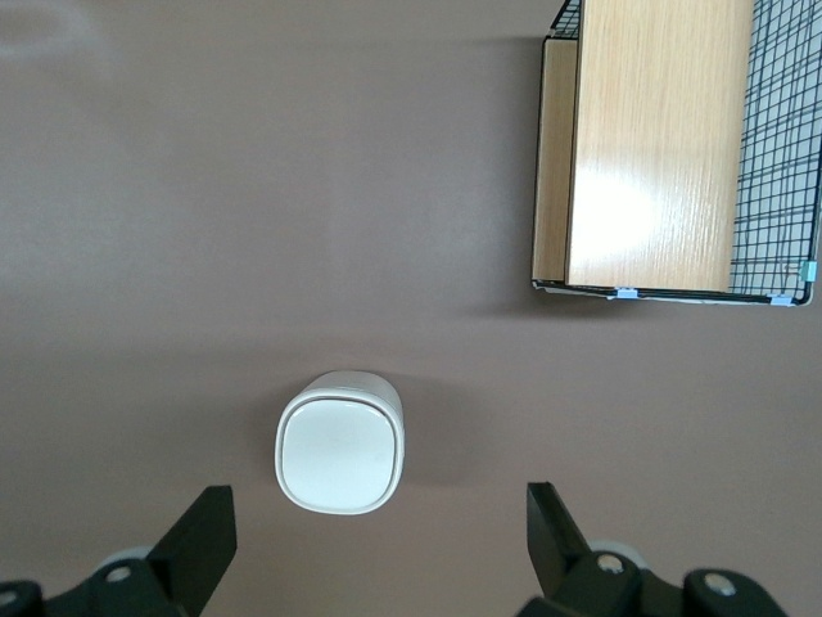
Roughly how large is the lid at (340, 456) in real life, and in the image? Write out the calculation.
Real span ≈ 12.3 cm
Edges: (278, 456), (396, 456)
Span in the image = 396 − 278 = 118 px
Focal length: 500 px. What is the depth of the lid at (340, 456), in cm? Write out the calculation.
Distance from the camera = focal length × real span / span in the image = 500 × 12.3 / 118 = 52.1 cm
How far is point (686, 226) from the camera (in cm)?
49.2
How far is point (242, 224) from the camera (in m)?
0.633
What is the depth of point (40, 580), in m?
0.666
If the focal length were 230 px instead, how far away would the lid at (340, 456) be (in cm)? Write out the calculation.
Distance from the camera = focal length × real span / span in the image = 230 × 12.3 / 118 = 24.0 cm
